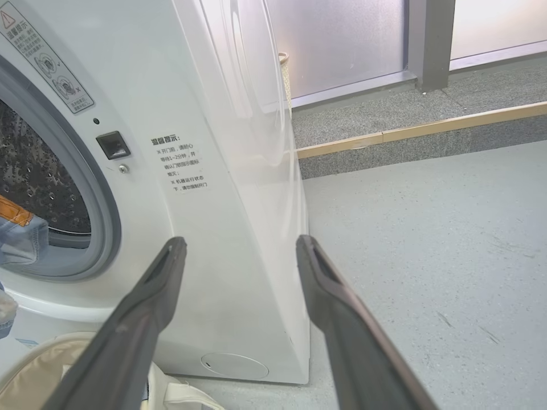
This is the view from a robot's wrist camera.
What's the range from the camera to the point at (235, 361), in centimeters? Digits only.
40.0
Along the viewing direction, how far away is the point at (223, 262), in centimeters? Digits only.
25.8
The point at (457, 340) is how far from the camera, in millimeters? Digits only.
464
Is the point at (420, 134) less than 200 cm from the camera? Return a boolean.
true
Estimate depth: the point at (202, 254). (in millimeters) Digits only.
253
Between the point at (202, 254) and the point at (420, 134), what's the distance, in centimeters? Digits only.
73.0
